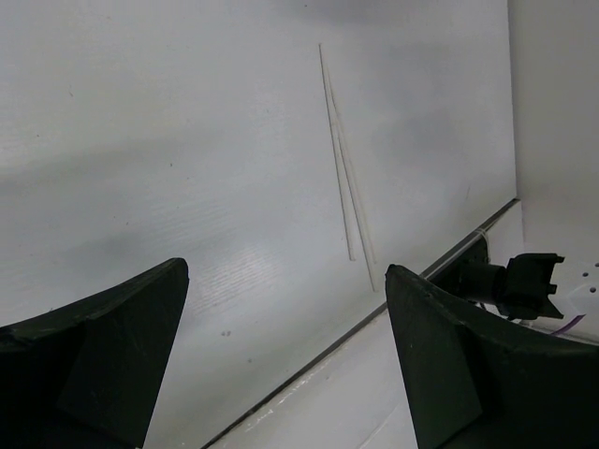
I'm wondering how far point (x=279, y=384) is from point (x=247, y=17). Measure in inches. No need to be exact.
About 13in.
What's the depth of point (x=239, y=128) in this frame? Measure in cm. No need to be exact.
About 31cm.
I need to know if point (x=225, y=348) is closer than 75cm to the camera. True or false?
True.
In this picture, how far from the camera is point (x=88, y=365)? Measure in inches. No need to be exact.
About 3in.
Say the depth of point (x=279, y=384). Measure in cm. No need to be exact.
About 36cm.
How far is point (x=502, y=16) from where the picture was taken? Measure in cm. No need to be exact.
About 65cm.
